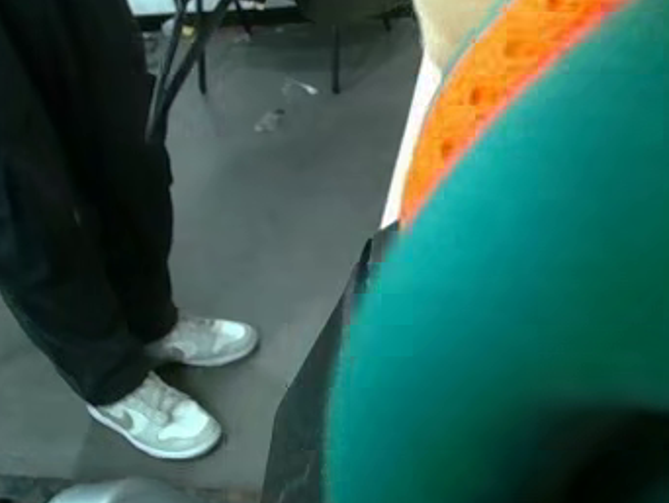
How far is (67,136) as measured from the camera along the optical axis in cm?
99.0

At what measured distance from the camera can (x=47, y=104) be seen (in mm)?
953

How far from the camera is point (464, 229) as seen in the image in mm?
52

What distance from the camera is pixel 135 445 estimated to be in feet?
4.022

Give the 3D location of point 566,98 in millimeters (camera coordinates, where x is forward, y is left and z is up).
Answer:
(47, -15, 10)

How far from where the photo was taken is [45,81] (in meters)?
0.932

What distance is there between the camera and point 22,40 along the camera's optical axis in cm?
89.1

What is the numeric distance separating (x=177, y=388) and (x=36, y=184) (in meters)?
0.482

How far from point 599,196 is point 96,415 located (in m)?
1.281

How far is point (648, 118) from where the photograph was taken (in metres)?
0.046

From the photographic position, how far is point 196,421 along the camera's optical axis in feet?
3.970

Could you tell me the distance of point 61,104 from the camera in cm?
95.8

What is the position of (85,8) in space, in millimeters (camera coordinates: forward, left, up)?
(913, 295, 289)

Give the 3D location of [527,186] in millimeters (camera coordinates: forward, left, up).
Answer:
(49, -13, 4)

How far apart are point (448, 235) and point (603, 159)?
12 mm

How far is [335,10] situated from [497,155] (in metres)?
0.310

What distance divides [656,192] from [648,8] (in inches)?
0.46
